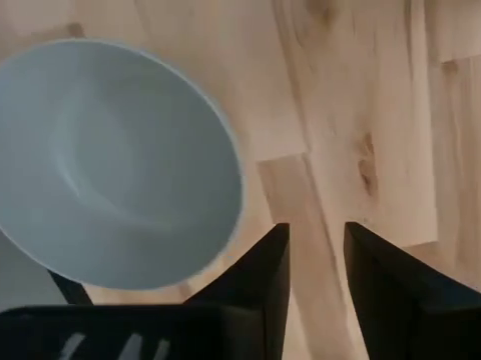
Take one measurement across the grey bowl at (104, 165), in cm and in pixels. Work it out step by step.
True span: about 15.3 cm
Edge pixels: (28, 255), (179, 74)
Span in pixels = sqrt((179 - 28)^2 + (255 - 74)^2) = 236 px
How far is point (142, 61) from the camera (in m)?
0.216
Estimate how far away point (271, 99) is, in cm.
22.7
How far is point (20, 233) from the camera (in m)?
0.204
